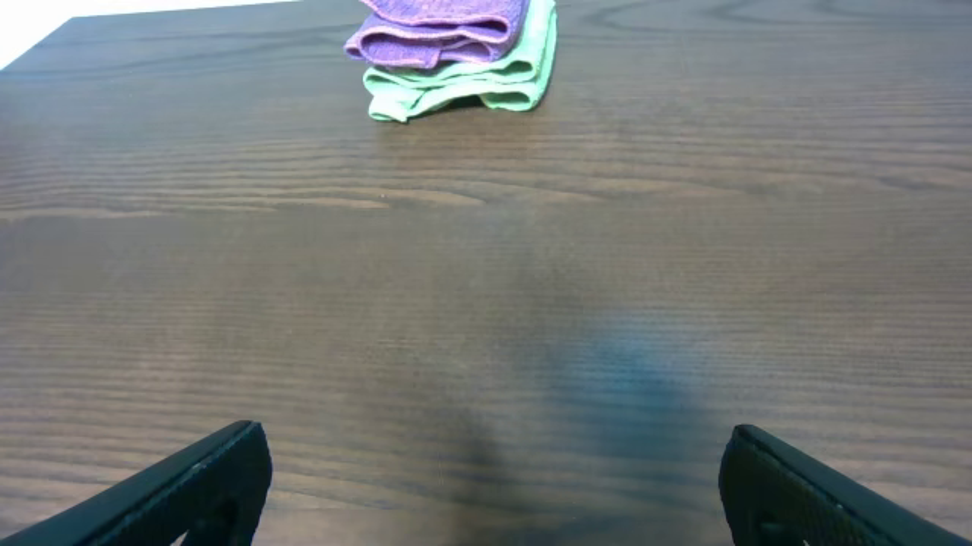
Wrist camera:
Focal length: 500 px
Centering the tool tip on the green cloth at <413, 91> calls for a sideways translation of 57 mm left.
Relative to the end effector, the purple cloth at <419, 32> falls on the left.
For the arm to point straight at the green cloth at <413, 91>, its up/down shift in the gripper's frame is 33 mm up.
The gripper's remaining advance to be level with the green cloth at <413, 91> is 321 mm.
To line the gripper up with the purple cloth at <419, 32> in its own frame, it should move 49 mm left and 73 mm up.
